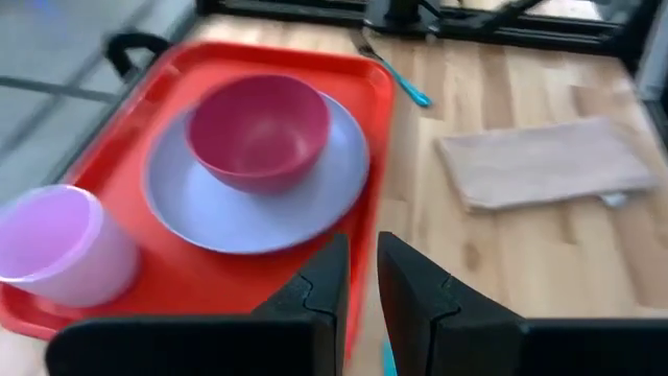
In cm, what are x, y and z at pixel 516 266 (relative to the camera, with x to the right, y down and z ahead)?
(18.7, 7.8, 34.9)

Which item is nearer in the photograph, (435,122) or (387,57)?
(435,122)

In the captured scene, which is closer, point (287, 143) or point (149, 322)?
point (149, 322)

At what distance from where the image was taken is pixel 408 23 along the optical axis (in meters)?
0.58

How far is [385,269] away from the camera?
0.09 metres

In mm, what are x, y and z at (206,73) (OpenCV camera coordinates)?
(-204, -185, 528)

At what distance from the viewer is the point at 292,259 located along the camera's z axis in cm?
35.3

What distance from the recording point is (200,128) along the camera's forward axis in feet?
1.17

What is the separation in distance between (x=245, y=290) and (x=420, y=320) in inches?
11.67

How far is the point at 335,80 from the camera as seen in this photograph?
0.52 meters

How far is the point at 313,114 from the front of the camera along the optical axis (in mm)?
383

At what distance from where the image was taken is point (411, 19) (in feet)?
1.89

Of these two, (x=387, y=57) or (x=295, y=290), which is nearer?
(x=295, y=290)

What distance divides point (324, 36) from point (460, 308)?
60.6 centimetres

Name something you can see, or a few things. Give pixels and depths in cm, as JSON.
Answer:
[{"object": "tray", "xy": [381, 125], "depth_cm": 44.2}]

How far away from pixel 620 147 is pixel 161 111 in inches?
24.76

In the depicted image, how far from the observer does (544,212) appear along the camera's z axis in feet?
1.27

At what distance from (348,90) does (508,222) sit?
0.29 meters
